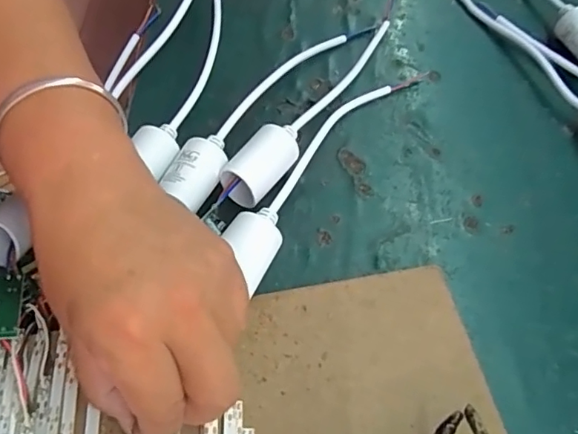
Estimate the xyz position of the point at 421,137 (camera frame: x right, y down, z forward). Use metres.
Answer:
(0.083, -0.050, 0.336)

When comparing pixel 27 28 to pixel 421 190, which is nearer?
pixel 27 28

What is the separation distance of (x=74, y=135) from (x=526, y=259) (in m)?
0.246

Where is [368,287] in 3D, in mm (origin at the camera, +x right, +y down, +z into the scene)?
(42, 38, 279)

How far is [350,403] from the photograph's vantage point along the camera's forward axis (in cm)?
24.7

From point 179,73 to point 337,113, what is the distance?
0.377ft

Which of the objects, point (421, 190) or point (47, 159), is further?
point (421, 190)

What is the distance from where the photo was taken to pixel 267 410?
0.243 metres

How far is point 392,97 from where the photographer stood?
0.353 metres

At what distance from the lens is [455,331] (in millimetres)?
271

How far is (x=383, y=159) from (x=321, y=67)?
0.278 feet

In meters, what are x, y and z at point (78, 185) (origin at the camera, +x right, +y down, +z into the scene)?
(-0.085, -0.013, 0.207)

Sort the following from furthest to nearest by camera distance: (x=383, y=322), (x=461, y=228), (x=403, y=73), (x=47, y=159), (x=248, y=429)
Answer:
(x=403, y=73) > (x=461, y=228) > (x=383, y=322) > (x=248, y=429) > (x=47, y=159)

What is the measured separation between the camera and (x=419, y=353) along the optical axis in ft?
0.858

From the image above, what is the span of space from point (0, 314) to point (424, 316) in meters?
0.209

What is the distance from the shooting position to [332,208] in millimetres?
305

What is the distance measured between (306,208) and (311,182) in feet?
0.065

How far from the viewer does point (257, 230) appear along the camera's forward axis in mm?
267

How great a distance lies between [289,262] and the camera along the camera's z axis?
0.285 meters

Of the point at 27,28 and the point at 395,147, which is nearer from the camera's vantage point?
the point at 27,28

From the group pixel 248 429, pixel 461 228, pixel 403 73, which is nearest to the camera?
pixel 248 429

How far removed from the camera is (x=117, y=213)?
20.7cm
